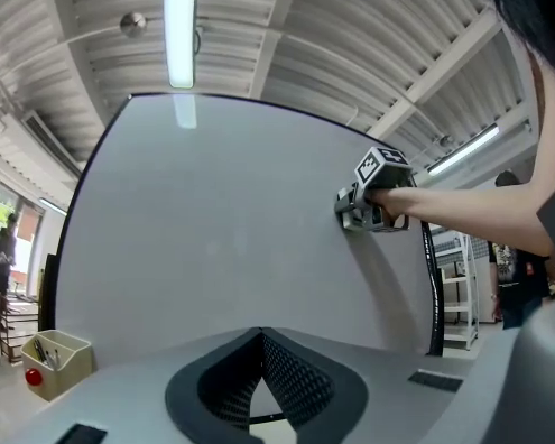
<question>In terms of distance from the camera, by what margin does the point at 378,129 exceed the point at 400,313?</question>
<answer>approximately 144.4 centimeters</answer>
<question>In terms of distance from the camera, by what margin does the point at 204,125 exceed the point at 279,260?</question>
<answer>approximately 7.9 centimeters</answer>
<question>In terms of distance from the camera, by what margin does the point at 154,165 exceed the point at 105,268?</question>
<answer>approximately 11.1 centimeters</answer>
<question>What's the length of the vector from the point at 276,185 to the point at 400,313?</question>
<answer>approximately 51.8 centimeters</answer>
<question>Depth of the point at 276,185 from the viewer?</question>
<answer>approximately 41.5 centimeters</answer>
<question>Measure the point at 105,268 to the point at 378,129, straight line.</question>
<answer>approximately 258.0 centimeters</answer>
